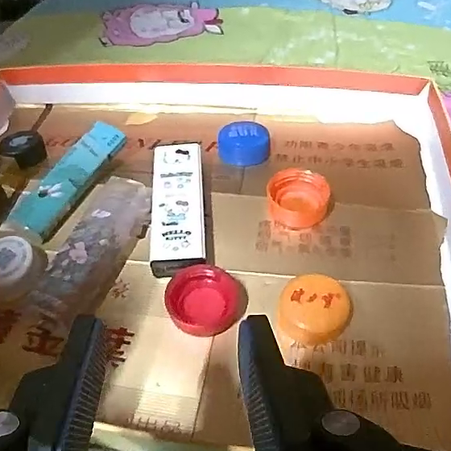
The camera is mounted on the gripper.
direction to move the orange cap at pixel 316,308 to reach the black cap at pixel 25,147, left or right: left
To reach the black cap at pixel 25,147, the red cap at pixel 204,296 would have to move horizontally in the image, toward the left.
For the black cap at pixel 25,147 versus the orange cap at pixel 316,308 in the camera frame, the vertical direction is up.
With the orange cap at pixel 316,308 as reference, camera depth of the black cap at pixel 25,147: farther.
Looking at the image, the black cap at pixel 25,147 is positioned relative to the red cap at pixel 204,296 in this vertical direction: up.
